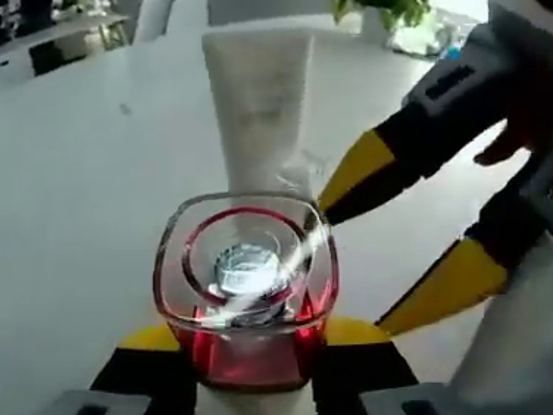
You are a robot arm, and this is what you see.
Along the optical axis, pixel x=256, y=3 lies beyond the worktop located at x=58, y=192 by 2.544 metres.
